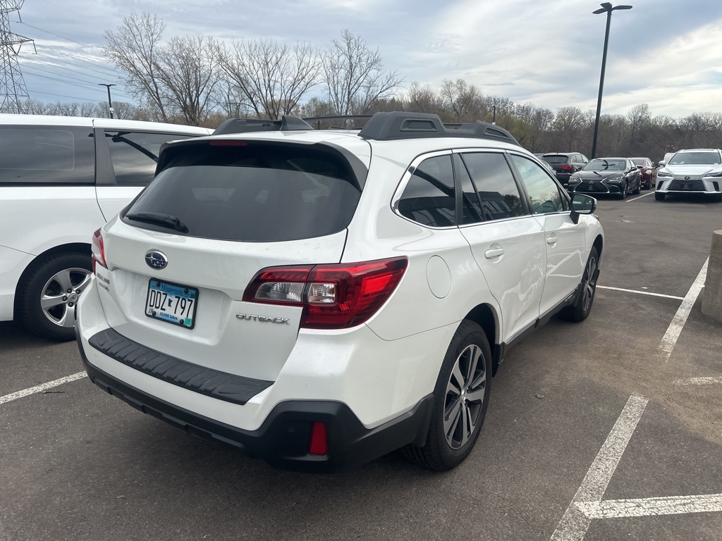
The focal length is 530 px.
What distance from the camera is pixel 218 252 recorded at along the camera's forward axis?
7.01ft

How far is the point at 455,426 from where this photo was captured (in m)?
2.72

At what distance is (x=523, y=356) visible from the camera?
4438 mm

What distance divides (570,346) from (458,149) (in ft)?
8.08

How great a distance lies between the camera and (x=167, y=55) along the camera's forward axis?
3747 centimetres

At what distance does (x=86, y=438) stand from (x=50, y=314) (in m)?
1.81

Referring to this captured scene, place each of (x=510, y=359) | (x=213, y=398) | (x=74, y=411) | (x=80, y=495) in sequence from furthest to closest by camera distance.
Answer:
(x=510, y=359), (x=74, y=411), (x=80, y=495), (x=213, y=398)

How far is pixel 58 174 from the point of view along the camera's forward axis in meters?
4.45

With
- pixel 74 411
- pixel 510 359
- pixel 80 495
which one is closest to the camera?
pixel 80 495

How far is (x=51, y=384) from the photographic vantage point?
3807 millimetres

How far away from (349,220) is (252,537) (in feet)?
4.78

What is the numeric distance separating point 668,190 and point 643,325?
15.4 m

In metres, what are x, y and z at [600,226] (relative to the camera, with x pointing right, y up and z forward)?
(2.45, 0.45, 5.38)

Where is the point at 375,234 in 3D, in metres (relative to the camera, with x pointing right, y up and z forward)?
(0.06, 0.15, 2.19)

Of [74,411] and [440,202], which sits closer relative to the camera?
[440,202]

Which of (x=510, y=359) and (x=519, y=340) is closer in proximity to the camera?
(x=519, y=340)

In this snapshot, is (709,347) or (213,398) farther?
(709,347)

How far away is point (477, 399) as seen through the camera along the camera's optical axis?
2922mm

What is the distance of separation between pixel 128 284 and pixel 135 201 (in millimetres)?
523

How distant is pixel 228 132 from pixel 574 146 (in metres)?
66.5

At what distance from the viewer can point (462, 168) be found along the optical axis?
9.98 feet

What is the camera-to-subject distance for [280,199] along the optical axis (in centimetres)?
224

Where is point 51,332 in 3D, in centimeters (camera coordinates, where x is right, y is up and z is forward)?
(-262, -52, 443)
